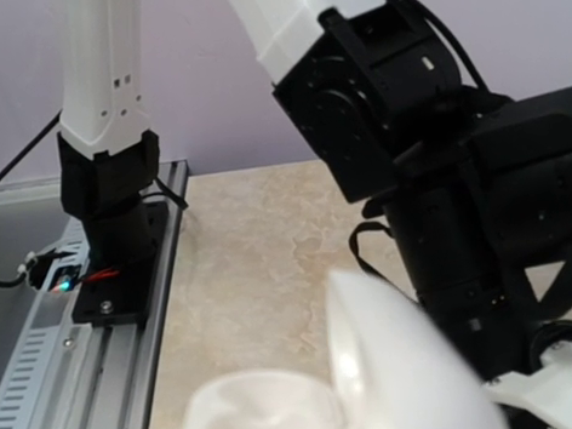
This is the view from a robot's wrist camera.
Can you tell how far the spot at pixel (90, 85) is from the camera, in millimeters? Roughly 448 millimeters.
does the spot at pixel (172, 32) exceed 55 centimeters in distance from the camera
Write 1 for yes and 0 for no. 1
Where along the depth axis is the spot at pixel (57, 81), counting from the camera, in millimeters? Roughly 730 millimeters.
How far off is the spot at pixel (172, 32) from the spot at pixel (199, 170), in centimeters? Roughly 18.7 centimeters.
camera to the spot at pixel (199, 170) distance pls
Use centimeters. Roughly 81.0 centimeters.
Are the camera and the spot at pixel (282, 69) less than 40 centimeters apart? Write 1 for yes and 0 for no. 1
